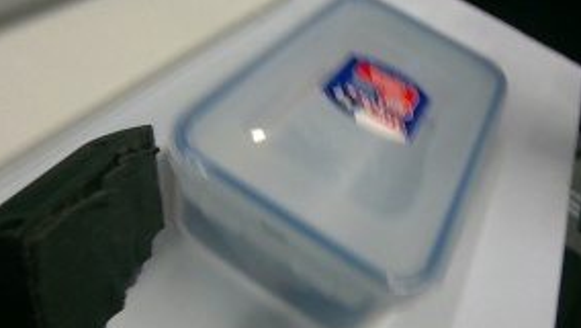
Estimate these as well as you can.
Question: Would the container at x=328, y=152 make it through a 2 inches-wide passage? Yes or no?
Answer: No.

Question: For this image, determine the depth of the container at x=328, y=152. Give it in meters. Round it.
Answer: 0.19 meters.

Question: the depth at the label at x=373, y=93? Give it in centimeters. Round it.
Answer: 23 centimeters.

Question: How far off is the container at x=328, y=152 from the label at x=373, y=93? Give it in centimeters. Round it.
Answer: 5 centimeters.

